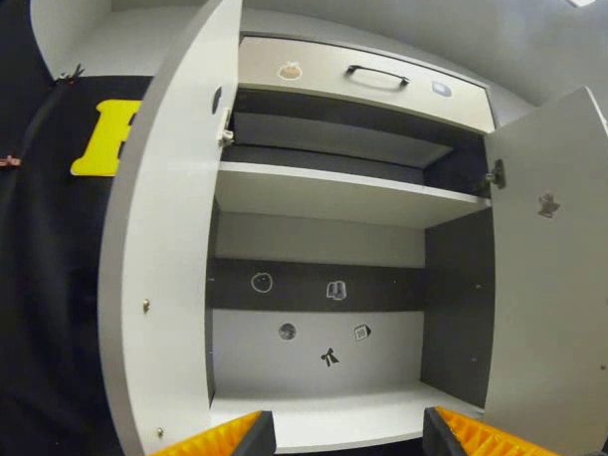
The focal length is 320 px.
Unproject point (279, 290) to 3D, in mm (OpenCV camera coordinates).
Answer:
(-56, 152, 676)

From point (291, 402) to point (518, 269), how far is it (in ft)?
1.689

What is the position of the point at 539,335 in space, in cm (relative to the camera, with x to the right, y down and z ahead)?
(34.8, 17.3, 35.2)

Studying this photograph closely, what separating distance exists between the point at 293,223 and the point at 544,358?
58.4 cm

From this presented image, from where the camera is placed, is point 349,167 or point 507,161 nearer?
point 507,161

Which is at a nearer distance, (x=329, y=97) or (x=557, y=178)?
(x=557, y=178)

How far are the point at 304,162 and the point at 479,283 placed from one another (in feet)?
1.653

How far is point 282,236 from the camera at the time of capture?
707 mm

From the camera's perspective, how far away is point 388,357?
0.673 metres

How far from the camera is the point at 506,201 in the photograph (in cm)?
48.0

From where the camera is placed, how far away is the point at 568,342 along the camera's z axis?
0.970ft

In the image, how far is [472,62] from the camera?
145.9cm

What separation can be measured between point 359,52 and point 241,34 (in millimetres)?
231

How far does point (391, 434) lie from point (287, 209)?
52.2 cm

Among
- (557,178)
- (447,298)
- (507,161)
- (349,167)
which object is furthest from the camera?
(349,167)

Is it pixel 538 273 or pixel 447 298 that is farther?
pixel 447 298

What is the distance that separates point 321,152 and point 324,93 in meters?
0.272

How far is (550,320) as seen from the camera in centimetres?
33.9

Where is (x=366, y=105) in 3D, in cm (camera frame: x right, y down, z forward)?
(10.4, -25.3, 52.7)

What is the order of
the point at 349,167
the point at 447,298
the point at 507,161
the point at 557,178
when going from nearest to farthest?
1. the point at 557,178
2. the point at 507,161
3. the point at 447,298
4. the point at 349,167

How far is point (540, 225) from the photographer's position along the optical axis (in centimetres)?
39.3

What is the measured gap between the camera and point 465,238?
59.9 centimetres

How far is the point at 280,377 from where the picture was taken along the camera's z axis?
24.71 inches
